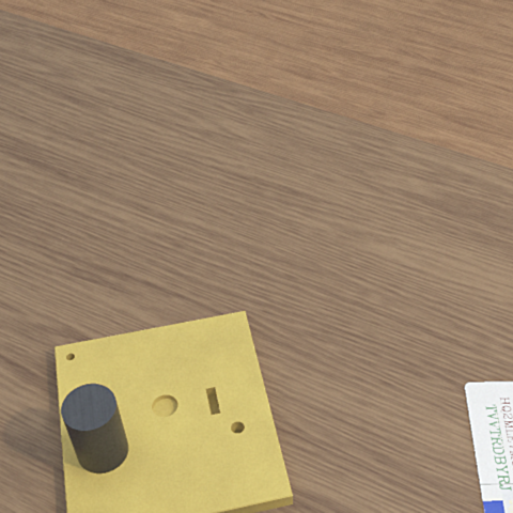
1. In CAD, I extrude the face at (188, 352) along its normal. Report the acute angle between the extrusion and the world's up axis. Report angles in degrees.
0°
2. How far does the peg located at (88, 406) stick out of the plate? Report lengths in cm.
3.9 cm
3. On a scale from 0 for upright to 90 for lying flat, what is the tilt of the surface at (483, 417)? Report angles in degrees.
90°
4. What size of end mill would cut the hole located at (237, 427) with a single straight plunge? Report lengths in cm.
0.7 cm
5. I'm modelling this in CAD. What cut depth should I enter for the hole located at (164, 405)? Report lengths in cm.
0.4 cm
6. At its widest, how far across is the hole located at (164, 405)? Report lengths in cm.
1.3 cm
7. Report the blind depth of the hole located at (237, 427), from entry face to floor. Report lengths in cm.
0.8 cm
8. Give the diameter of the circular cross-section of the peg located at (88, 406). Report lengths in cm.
2.5 cm
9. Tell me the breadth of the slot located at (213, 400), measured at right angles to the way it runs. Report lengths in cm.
0.5 cm
